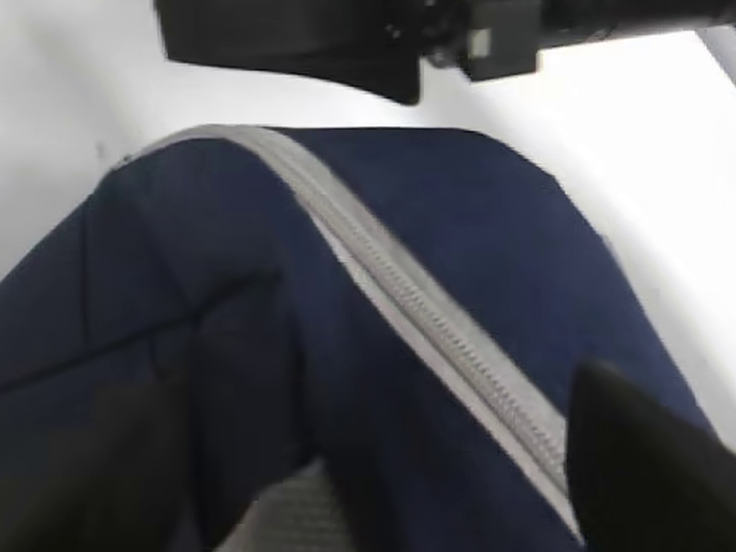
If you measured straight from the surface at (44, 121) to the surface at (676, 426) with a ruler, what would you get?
Looks like 33.5 cm.
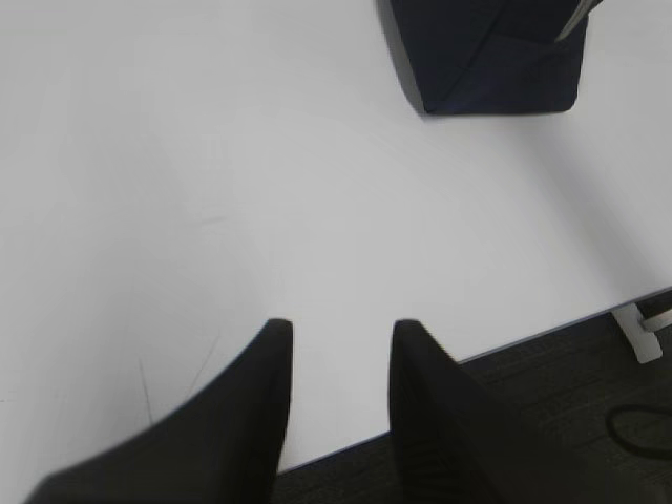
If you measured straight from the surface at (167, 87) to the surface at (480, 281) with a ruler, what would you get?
Looks like 32.2 cm.
